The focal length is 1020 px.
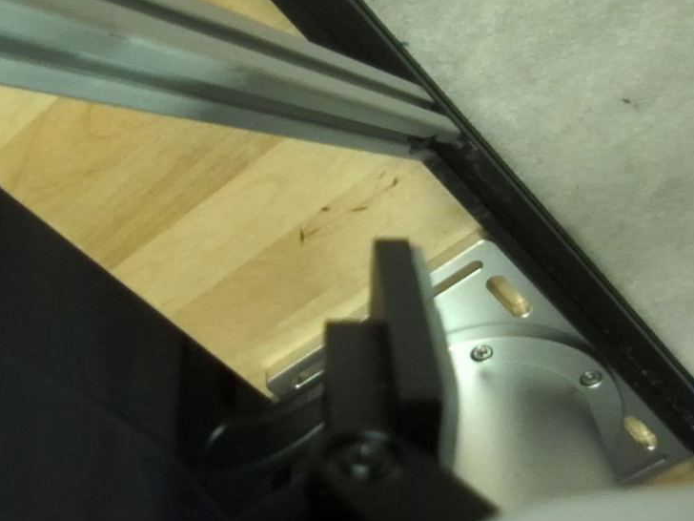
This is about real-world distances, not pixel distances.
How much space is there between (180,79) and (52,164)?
0.201m

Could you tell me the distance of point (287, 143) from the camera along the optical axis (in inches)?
15.88

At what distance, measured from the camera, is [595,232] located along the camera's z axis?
443 mm

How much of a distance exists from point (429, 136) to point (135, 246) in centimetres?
13.6

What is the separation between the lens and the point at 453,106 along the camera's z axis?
39.7cm

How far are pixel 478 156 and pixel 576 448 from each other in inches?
5.10

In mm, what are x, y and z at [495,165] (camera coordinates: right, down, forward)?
(59, -38, 412)

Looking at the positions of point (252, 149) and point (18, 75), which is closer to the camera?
point (18, 75)

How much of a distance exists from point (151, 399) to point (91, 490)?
70 mm

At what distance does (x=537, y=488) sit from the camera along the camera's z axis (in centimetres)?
40.9

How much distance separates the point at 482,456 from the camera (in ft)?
1.398

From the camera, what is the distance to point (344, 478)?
105 millimetres

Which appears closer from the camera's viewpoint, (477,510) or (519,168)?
(477,510)

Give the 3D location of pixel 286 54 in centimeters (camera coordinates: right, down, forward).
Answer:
(-1.5, -5.2, 25.4)

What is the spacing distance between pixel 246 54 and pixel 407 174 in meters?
0.197

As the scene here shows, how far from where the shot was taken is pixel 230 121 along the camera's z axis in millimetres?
251

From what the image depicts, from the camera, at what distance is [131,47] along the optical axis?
18.4 centimetres

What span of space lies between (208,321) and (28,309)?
0.304ft

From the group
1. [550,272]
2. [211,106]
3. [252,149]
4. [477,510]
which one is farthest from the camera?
[550,272]

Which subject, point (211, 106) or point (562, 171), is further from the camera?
point (562, 171)

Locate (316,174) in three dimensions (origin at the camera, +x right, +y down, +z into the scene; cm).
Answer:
(-1.3, -3.5, 41.3)

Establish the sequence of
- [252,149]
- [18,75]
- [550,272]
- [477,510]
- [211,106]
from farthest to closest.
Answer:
[550,272]
[252,149]
[211,106]
[18,75]
[477,510]

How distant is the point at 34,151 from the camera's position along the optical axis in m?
0.392
